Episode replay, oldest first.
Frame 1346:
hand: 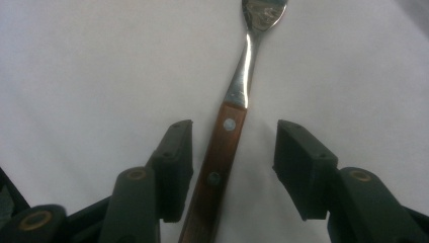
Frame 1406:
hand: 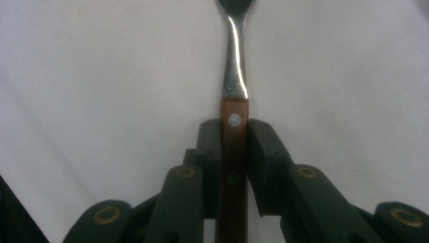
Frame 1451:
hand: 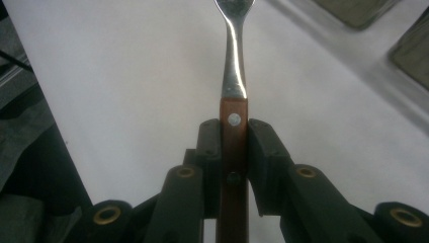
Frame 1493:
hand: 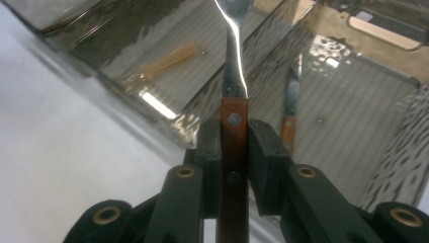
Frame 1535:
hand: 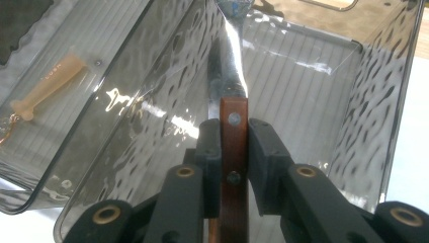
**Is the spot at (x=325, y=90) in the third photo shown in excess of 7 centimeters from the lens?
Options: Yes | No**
Yes

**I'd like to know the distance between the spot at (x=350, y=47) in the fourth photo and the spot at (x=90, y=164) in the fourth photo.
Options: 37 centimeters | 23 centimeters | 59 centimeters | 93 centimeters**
37 centimeters

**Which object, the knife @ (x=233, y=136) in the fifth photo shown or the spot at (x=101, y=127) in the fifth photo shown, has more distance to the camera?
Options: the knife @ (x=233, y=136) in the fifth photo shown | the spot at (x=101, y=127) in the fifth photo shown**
the spot at (x=101, y=127) in the fifth photo shown

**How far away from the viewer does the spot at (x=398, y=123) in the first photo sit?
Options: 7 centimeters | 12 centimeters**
12 centimeters

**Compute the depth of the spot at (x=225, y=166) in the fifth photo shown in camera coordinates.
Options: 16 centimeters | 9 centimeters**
9 centimeters

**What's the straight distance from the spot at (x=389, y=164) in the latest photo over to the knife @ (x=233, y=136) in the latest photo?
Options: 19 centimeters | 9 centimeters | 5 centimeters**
9 centimeters

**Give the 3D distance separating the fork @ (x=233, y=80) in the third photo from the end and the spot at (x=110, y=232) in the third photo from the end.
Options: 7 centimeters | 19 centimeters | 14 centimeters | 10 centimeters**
7 centimeters

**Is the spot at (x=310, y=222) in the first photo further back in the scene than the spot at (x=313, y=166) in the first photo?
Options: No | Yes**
Yes

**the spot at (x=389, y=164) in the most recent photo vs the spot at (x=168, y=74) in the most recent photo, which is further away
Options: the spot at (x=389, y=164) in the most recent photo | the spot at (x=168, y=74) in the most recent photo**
the spot at (x=168, y=74) in the most recent photo

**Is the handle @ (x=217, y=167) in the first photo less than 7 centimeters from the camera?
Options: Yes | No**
No

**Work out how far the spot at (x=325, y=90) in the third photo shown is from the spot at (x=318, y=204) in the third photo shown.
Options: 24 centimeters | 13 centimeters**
13 centimeters

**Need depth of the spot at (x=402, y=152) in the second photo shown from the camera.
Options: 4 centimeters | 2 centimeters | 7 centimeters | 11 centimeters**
11 centimeters

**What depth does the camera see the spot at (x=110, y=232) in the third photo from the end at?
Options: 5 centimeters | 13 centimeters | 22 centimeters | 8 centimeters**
5 centimeters

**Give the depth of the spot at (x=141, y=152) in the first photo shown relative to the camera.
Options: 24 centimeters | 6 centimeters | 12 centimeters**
12 centimeters

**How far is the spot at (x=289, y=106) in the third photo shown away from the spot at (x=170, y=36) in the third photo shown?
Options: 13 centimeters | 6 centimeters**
13 centimeters

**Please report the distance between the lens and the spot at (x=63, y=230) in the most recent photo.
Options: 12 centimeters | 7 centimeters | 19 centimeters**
12 centimeters

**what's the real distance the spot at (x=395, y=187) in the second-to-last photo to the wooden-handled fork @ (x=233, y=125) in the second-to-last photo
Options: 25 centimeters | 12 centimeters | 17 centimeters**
17 centimeters

